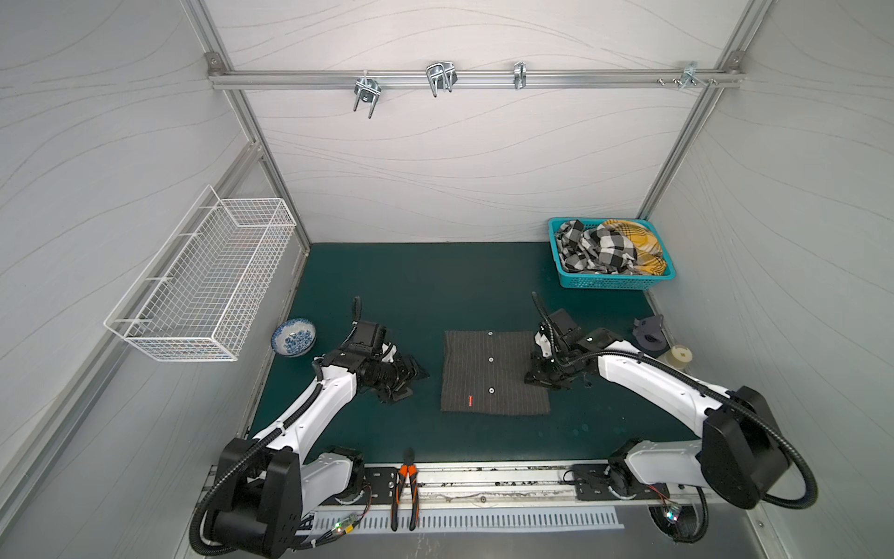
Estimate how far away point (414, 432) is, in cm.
82.1
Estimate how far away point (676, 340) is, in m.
1.044
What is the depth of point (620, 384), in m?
0.577
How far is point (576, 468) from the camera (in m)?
0.771
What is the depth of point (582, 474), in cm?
76.0
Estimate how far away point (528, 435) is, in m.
0.820
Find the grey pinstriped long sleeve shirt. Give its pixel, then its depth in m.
(477, 379), 0.881 m
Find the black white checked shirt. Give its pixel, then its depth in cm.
(602, 248), 105.1 cm
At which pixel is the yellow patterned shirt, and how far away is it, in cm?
(647, 250), 108.3 cm
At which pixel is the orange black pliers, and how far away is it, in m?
(409, 468), 0.766 m
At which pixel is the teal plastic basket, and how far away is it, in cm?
(568, 280), 107.2 cm
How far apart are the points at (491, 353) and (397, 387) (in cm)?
28.0
